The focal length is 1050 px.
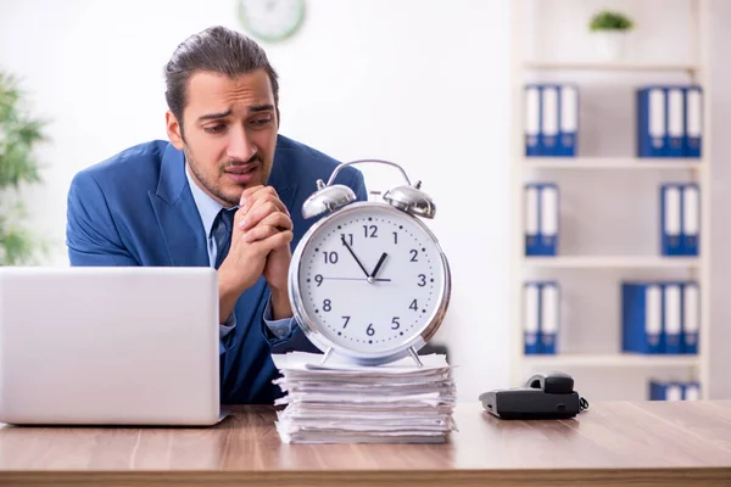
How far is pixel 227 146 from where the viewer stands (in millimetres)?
2150

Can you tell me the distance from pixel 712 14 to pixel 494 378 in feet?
6.36

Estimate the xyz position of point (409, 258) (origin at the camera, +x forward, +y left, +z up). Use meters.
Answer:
(1.55, -0.07, -0.02)

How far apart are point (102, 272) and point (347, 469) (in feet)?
1.60

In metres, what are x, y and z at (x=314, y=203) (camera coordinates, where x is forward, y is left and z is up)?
(1.53, 0.07, 0.06)

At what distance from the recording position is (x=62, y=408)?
155 centimetres

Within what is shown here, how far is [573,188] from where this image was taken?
187 inches

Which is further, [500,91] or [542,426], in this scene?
[500,91]

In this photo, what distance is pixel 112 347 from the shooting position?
1.53 m

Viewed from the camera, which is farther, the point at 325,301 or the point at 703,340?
the point at 703,340

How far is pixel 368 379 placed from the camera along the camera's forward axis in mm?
1472

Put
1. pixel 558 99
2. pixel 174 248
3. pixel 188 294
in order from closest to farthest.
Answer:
pixel 188 294 < pixel 174 248 < pixel 558 99

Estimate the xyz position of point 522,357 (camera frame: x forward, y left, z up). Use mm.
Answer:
(4402, -656, -477)

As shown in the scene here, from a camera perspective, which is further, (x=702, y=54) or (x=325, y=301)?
(x=702, y=54)

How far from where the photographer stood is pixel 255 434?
1.52 meters

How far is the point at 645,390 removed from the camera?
4777mm

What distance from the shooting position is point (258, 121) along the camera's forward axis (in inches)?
85.4

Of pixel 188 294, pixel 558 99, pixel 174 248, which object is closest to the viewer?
pixel 188 294

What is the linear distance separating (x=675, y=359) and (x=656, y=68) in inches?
49.0

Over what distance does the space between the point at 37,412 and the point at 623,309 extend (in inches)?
140

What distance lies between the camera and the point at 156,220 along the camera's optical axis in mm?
2221

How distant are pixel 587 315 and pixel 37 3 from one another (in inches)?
112

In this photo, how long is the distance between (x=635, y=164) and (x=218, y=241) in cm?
263
